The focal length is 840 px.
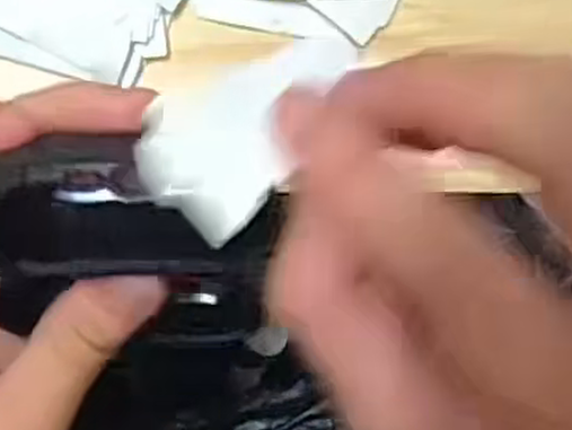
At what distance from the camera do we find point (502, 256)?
0.133 m

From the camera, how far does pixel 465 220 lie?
0.134 m

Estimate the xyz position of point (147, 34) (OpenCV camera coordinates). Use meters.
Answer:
(-0.060, -0.078, 0.353)

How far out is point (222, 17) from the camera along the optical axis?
0.360 meters

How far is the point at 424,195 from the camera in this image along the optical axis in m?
0.135

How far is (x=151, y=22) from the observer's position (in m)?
0.353

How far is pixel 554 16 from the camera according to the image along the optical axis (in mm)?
381

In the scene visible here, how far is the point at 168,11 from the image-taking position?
355 millimetres

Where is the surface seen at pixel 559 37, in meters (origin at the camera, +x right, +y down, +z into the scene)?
(0.120, -0.079, 0.380)

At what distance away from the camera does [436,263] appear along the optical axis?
0.136 m

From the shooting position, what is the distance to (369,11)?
1.209 feet

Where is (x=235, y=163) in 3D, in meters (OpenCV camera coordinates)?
(-0.009, -0.009, 0.145)
